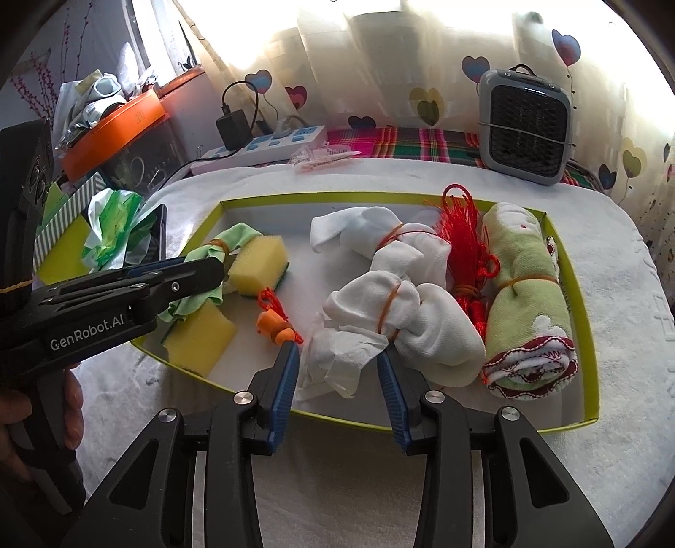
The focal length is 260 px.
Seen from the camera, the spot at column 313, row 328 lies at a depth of 14.8 centimetres.
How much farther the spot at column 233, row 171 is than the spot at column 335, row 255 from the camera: 15.5 centimetres.
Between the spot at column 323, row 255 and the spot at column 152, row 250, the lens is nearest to the spot at column 323, row 255.
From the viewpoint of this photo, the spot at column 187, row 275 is 12.2 centimetres away.
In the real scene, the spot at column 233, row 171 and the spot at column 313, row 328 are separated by 31.0 centimetres, point to point.
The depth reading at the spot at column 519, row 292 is 10.3 centimetres.
